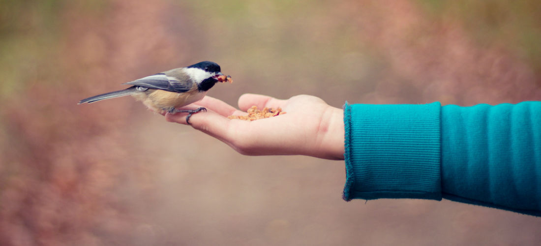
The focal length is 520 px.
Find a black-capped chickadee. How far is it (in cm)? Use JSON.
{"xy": [171, 88], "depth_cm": 41.9}
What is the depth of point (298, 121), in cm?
37.5
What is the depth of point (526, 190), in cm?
32.4
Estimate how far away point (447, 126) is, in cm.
34.2
